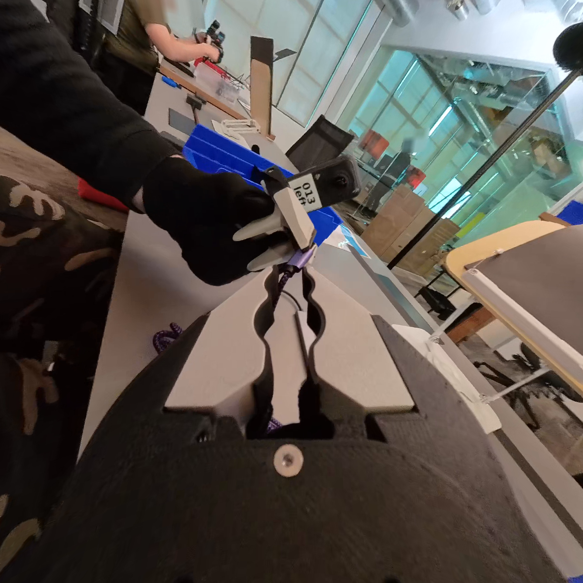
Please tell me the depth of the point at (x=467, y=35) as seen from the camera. ~297.0 cm
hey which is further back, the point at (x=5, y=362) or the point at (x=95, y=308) the point at (x=95, y=308)
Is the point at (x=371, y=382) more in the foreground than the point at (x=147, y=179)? yes
